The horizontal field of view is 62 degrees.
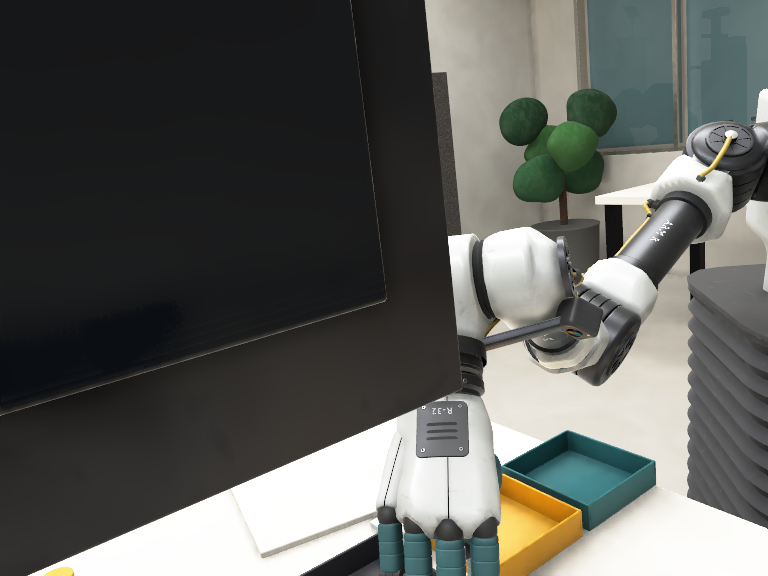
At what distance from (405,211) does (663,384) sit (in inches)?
109.73

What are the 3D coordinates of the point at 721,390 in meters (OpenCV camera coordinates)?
(0.532, 0.162, 1.004)

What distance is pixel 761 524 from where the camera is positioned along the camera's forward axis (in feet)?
2.945

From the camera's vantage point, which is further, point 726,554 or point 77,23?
point 726,554

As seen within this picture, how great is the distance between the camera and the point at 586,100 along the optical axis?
4.162 metres

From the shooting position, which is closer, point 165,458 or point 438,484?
point 165,458

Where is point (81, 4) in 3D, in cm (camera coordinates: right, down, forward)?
(-7.6, -7.1, 16.0)

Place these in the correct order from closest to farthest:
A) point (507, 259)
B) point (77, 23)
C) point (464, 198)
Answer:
1. point (77, 23)
2. point (507, 259)
3. point (464, 198)

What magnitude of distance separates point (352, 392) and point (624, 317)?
1.731 ft

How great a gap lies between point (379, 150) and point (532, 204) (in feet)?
17.570

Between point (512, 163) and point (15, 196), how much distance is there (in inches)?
207.20

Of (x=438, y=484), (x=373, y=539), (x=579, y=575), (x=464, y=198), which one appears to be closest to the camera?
(x=438, y=484)

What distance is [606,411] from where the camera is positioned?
2539mm

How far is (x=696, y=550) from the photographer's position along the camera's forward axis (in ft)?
1.958

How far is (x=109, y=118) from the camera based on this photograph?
0.166m

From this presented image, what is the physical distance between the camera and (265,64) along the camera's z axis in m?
0.190

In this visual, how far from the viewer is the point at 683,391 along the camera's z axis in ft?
8.637

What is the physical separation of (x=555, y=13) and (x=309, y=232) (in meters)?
5.359

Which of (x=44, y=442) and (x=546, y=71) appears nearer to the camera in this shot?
(x=44, y=442)

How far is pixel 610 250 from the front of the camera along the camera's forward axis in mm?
3185

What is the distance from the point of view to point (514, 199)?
5258mm

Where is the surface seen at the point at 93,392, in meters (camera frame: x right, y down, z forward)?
(-0.083, 0.030, 0.181)

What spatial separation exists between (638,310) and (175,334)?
0.641m
